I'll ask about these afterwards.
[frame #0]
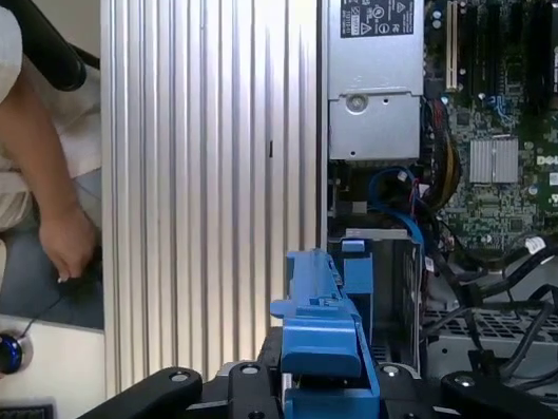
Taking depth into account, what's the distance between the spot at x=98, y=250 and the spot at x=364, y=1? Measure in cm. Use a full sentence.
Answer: A string stretched from the spot at x=98, y=250 to the spot at x=364, y=1 would measure 62.7 cm.
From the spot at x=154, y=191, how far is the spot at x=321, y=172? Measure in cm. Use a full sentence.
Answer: The real-world distance between the spot at x=154, y=191 and the spot at x=321, y=172 is approximately 28.2 cm.
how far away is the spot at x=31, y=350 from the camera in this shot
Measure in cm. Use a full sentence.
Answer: The camera sees the spot at x=31, y=350 at a depth of 68.2 cm.
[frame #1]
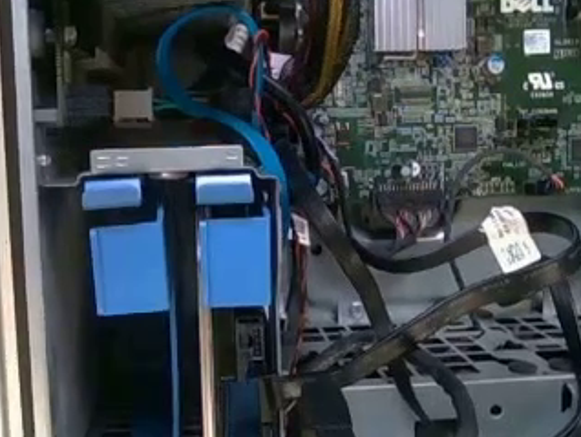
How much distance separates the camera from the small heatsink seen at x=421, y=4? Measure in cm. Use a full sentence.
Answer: The estimated depth of the small heatsink seen at x=421, y=4 from the camera is 33.7 cm.
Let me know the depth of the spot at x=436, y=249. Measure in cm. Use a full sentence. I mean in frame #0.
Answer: In camera coordinates, the spot at x=436, y=249 has a depth of 33.9 cm.
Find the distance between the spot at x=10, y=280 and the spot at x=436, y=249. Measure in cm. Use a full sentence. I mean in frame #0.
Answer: The direct distance between the spot at x=10, y=280 and the spot at x=436, y=249 works out to 77.1 cm.
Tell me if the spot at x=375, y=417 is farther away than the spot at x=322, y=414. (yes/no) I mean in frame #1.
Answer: yes
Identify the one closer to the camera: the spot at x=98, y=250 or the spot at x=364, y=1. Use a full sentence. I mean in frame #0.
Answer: Between the spot at x=98, y=250 and the spot at x=364, y=1, the lens is nearest to the spot at x=364, y=1.
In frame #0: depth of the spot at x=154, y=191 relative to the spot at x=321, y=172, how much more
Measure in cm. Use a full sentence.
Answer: The depth gap between the spot at x=321, y=172 and the farther spot at x=154, y=191 is 21.4 cm.
